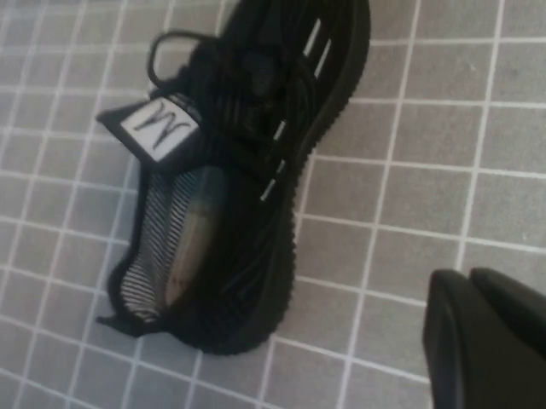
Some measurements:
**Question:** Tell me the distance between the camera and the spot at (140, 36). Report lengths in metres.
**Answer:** About 0.417 meters.

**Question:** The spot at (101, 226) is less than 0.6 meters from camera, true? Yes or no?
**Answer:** Yes.

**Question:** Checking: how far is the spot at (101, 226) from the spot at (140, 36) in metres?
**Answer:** About 0.157 meters.

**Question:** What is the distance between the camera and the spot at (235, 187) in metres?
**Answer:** About 0.337 meters.

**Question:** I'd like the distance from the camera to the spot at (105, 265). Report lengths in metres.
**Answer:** About 0.381 meters.

